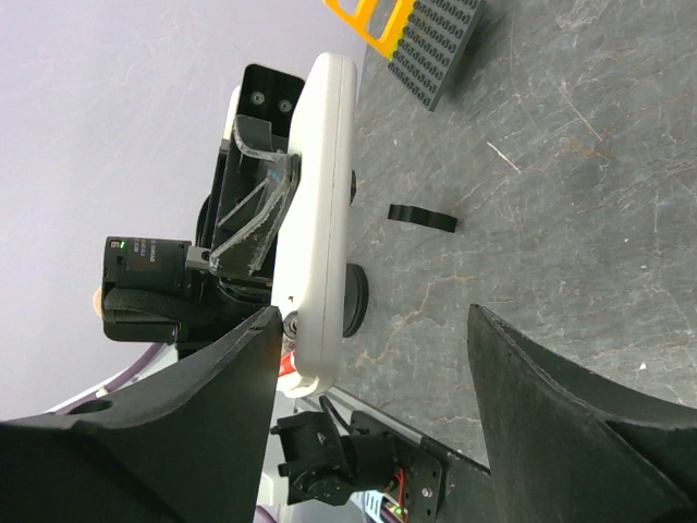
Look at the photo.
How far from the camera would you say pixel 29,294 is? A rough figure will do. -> about 66cm
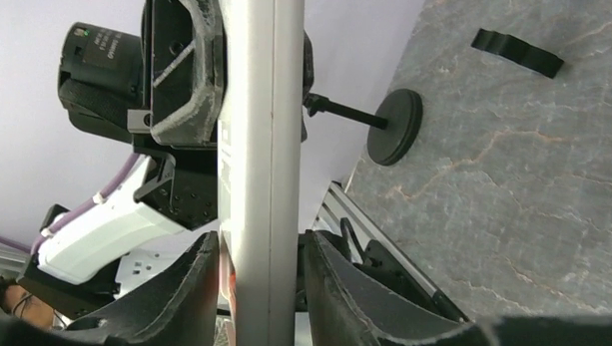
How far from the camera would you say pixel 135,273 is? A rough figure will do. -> about 45cm
